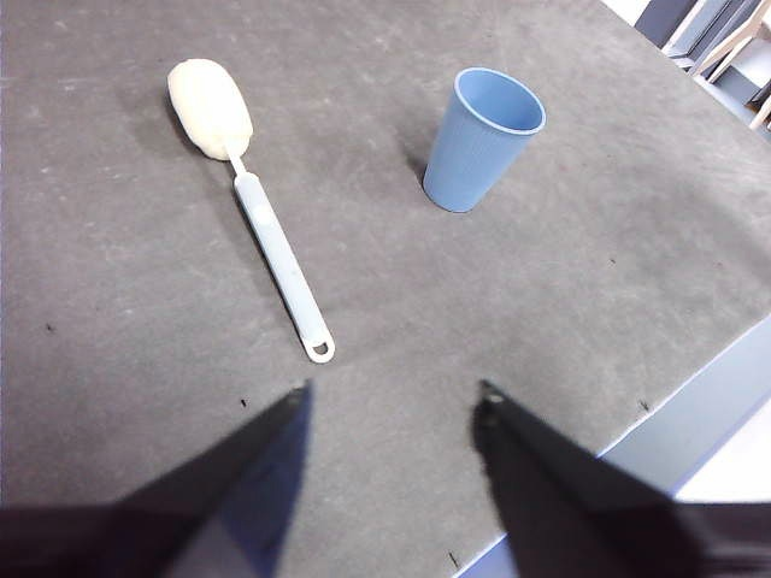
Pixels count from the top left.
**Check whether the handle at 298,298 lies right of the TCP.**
Nope.

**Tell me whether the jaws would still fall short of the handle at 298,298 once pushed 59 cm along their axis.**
Nope.

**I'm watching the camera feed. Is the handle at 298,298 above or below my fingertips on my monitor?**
Above.

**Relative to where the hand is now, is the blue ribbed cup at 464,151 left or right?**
Right.

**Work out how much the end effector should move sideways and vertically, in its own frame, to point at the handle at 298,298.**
Left: 6.8 cm; down: 6.7 cm.

